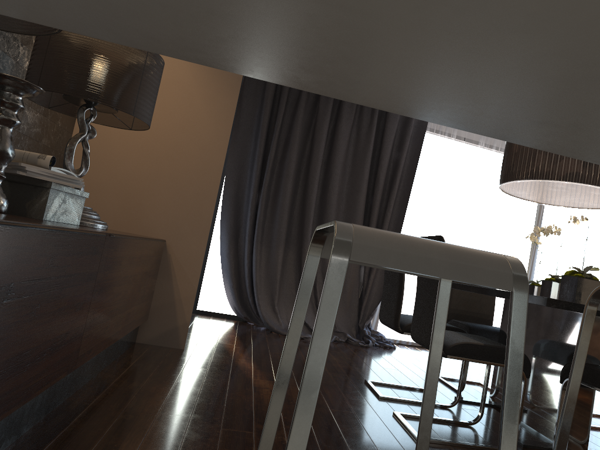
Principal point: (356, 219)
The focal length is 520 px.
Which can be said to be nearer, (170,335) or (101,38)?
(101,38)

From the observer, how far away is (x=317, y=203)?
538 centimetres

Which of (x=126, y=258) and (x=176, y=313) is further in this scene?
(x=176, y=313)

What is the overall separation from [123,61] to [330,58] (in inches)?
87.3

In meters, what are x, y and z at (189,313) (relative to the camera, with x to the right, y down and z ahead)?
(-1.11, 0.62, 3.42)

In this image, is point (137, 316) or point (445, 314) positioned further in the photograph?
point (137, 316)

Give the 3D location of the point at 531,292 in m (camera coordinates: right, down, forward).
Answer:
(1.12, 0.46, 3.31)

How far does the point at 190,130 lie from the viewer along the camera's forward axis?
3.49 metres

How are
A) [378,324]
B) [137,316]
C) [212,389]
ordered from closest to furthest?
[212,389] → [137,316] → [378,324]

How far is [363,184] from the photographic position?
5.45 meters

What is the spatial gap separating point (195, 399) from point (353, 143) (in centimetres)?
362

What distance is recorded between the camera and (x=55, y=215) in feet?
7.06

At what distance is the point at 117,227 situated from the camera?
3.36 metres

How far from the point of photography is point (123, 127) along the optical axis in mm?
2926

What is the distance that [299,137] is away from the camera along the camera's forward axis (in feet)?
17.2

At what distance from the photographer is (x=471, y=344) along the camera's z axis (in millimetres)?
2456

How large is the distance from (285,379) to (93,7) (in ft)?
2.69

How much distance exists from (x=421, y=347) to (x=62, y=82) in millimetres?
4548

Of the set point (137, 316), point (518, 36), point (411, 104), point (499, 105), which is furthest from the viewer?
point (137, 316)

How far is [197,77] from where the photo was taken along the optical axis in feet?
11.6

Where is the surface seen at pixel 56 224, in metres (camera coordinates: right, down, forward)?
(-1.05, 0.01, 1.81)

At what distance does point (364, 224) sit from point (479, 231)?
144 centimetres

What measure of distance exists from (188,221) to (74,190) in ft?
4.00
